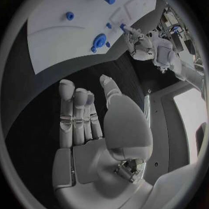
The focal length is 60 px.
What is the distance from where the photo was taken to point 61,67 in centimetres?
18.2

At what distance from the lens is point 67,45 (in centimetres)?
12.0

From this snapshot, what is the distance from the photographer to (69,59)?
0.184m

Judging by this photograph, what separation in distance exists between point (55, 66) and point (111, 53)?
16.76 inches

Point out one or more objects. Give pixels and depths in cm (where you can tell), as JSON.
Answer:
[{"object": "board", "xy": [52, 35]}, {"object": "disc", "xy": [99, 41], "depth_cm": 18.6}]

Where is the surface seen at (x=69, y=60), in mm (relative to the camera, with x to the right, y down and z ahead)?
(-142, -142, 189)

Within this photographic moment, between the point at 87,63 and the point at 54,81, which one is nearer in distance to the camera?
the point at 54,81

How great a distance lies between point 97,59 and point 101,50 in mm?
103

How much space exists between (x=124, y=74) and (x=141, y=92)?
4.841 ft

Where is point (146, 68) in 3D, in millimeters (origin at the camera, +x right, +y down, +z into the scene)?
(1713, -1162, 1902)

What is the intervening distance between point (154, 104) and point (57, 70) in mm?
2805

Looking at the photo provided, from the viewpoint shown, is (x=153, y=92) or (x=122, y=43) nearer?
(x=122, y=43)

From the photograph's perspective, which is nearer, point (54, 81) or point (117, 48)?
point (54, 81)

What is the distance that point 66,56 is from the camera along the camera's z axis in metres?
0.156

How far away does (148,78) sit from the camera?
2.059m

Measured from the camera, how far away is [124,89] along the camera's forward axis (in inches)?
52.97

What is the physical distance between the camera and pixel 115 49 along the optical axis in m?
0.396

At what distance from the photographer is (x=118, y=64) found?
1339mm
